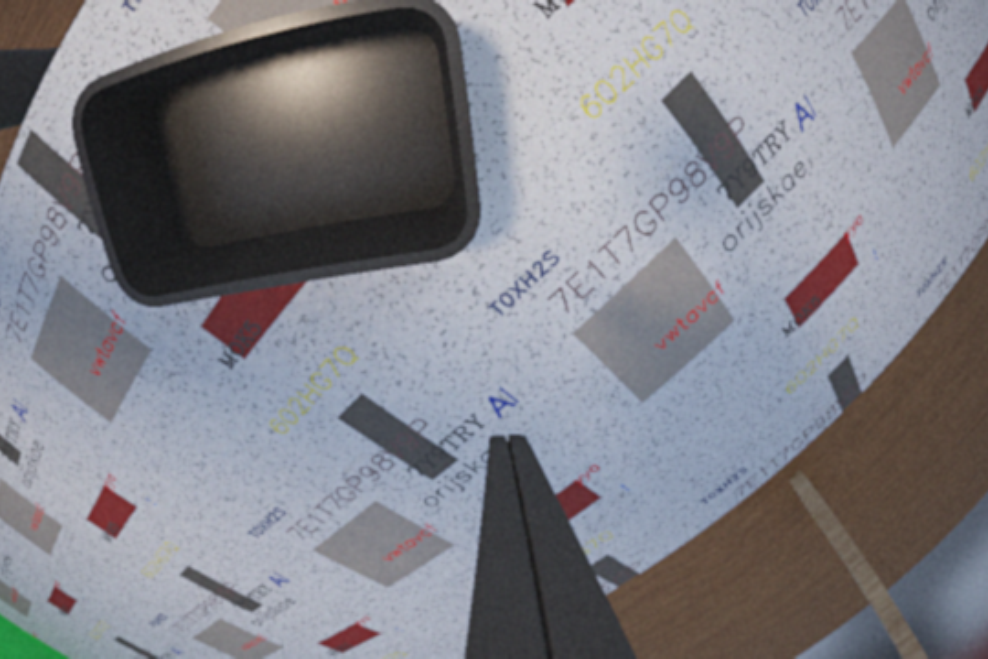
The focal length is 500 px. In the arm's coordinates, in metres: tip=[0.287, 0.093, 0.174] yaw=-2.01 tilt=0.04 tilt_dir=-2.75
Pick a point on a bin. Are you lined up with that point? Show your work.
Bin: pixel (282, 152)
Spot straight below the gripper: (455, 243)
Offset right in the image: about -0.099 m
Offset up in the image: about 0.035 m
Image right, in the arm's axes = (cos(yaw), sin(yaw)) = (cos(-2.01), sin(-2.01)) = (-0.425, -0.905)
Image up, in the arm's axes = (-sin(yaw), cos(yaw)) = (0.905, -0.425)
Move = offset right * image right + offset up * image up = -0.099 * (-0.425, -0.905) + 0.035 * (0.905, -0.425) = (0.074, 0.075) m
New position = tip + move = (0.287, 0.093) + (0.074, 0.075) = (0.361, 0.168) m
Length of the move = sqrt(0.074^2 + 0.075^2) = 0.105 m
Lined up (within 0.02 m)? 0.105 >= 0.02, so no
